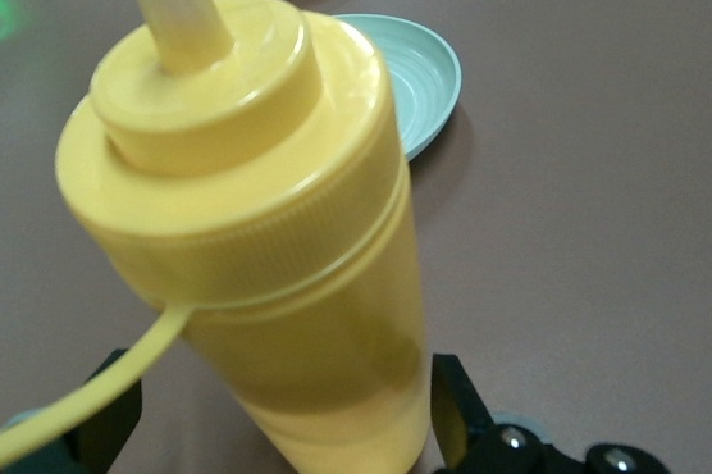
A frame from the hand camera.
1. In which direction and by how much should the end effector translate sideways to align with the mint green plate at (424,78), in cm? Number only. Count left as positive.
-8.3
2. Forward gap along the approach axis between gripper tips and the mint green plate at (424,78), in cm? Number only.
19.5
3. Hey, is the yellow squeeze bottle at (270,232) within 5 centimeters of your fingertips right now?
No
